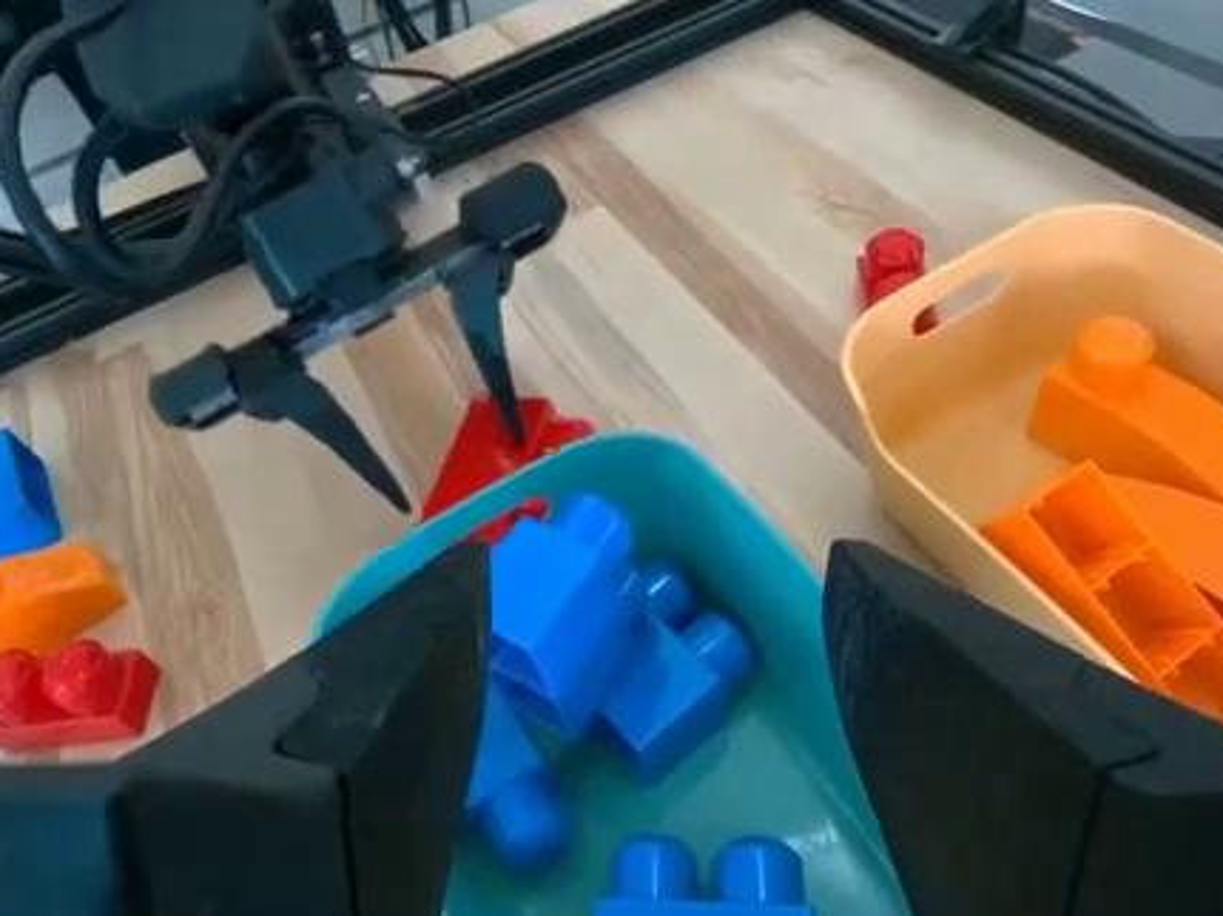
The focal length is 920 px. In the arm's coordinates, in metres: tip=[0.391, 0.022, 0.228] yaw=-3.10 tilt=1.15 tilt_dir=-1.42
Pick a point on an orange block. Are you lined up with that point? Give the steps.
Orange block: at (21, 604)
Spot straight below the gripper: below the picture
Error right in the picture ≈ -0.300 m
Error up in the picture ≈ 0.155 m
Picture right, in the arm's axes = (cos(yaw), sin(yaw)) = (cos(-3.10), sin(-3.10)) = (-0.999, -0.042)
Picture up, in the arm's axes = (-sin(yaw), cos(yaw)) = (0.042, -0.999)
Move = error right * picture right + error up * picture up = -0.300 * (-0.999, -0.042) + 0.155 * (0.042, -0.999) = (0.306, -0.142) m
New position = tip + move = (0.391, 0.022) + (0.306, -0.142) = (0.697, -0.120) m
Length of the move = sqrt(0.306^2 + (-0.142)^2) = 0.337 m
Lined up (within 0.02 m)? 0.337 >= 0.02, so no
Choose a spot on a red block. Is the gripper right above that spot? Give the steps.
Red block: at (58, 704)
Spot straight below the gripper: below the picture
Error right in the picture ≈ -0.275 m
Error up in the picture ≈ 0.114 m
Picture right, in the arm's axes = (cos(yaw), sin(yaw)) = (cos(-3.10), sin(-3.10)) = (-0.999, -0.042)
Picture up, in the arm's axes = (-sin(yaw), cos(yaw)) = (0.042, -0.999)
Move = error right * picture right + error up * picture up = -0.275 * (-0.999, -0.042) + 0.114 * (0.042, -0.999) = (0.280, -0.102) m
New position = tip + move = (0.391, 0.022) + (0.280, -0.102) = (0.671, -0.080) m
Length of the move = sqrt(0.280^2 + (-0.102)^2) = 0.298 m
Lined up (within 0.02 m)? 0.298 >= 0.02, so no
